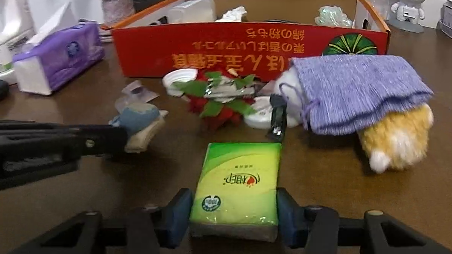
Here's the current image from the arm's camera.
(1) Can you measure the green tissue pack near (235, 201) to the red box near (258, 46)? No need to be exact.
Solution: About 19 centimeters
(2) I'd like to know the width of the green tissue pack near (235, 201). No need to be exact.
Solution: About 4 centimeters
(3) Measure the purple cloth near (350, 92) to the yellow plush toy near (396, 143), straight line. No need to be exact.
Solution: About 5 centimeters
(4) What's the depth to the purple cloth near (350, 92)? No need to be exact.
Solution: About 18 centimeters
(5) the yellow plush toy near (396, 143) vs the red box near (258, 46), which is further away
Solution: The red box
